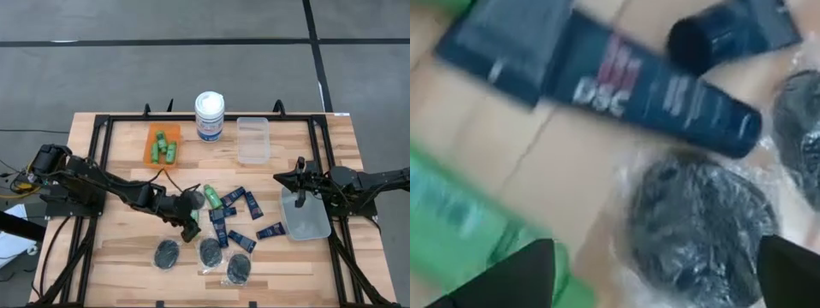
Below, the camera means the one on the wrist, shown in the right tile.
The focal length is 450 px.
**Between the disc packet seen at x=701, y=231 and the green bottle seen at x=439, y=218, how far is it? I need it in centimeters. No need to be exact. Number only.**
12

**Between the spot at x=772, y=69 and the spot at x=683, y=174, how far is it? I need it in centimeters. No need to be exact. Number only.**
10

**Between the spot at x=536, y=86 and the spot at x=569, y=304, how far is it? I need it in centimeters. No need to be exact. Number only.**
9

